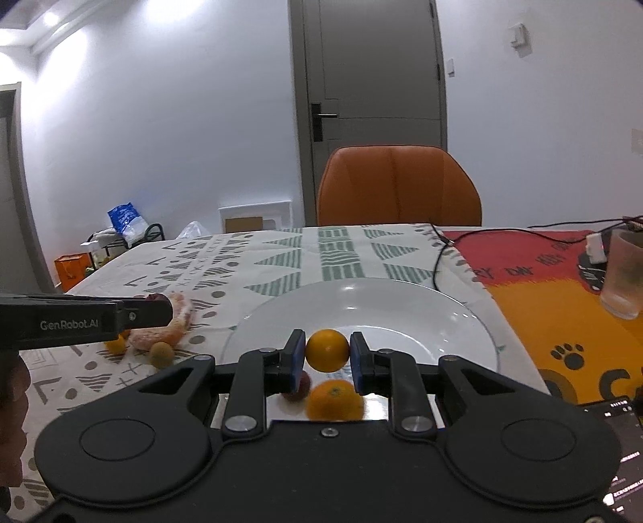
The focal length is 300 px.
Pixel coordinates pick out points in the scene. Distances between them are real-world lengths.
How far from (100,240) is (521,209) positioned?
245.2 centimetres

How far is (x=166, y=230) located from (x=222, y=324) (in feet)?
6.02

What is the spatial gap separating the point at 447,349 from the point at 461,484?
203 mm

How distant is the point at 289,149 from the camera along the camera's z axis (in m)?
1.63

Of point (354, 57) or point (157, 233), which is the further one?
point (157, 233)

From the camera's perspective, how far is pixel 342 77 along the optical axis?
1.46 meters

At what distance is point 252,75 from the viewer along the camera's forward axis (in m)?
1.45

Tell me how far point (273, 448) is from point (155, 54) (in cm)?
220.4

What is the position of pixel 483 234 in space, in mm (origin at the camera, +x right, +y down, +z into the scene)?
(299, -60, 529)

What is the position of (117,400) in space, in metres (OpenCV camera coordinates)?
(-0.052, 0.033, 0.054)

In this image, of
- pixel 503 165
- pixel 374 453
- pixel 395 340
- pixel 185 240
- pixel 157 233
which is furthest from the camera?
pixel 157 233

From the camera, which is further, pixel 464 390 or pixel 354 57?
pixel 354 57

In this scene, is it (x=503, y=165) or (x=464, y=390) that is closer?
(x=464, y=390)

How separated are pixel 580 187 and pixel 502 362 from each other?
75.7 centimetres

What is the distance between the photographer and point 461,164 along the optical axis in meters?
1.45

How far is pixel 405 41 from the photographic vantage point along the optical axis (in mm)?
1359

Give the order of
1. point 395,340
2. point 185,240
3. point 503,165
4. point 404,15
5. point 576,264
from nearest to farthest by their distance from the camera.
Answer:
point 395,340 → point 576,264 → point 185,240 → point 503,165 → point 404,15

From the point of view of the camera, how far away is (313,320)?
277mm

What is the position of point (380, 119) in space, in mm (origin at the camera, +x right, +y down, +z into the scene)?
(290, -833, 1560)

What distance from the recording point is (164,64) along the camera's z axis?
1.37 meters

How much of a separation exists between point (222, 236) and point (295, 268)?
0.840ft

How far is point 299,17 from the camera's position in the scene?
1302 mm

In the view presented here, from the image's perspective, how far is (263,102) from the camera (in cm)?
152.1
